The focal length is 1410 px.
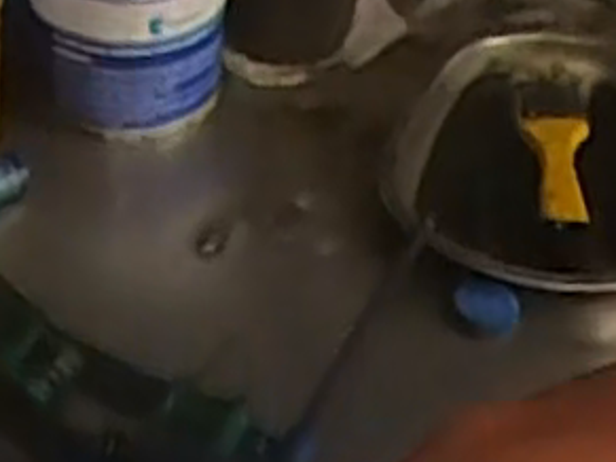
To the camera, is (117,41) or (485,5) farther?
(485,5)

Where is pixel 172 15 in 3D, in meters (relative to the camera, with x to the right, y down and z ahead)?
(-0.065, -0.103, 0.672)

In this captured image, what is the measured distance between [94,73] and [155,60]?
0.03 meters

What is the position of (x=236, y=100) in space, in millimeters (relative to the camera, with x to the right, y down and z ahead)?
(-39, -71, 771)

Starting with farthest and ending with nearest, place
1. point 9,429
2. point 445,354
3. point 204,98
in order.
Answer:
point 204,98
point 445,354
point 9,429

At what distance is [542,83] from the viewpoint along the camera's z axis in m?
0.79

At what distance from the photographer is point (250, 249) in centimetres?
68.5

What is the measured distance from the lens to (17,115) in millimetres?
716

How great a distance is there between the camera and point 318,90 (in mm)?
788

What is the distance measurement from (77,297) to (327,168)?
0.16 meters

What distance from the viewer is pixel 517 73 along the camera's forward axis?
793 millimetres

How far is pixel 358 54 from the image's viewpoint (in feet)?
2.61

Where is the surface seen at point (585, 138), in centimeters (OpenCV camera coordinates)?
(14.6, -4.9, 75.6)

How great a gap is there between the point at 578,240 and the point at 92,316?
0.791 ft

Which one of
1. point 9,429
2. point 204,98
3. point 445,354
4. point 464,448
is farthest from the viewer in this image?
point 204,98

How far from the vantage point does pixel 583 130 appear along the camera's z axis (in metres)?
0.76

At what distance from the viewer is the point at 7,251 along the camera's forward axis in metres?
0.65

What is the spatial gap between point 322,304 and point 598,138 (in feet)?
0.64

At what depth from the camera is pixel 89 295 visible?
642 mm

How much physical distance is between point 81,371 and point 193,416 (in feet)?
0.20

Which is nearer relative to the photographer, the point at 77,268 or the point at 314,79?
the point at 77,268

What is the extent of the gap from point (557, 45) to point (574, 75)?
2.7 centimetres

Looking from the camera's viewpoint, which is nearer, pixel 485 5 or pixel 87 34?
pixel 87 34
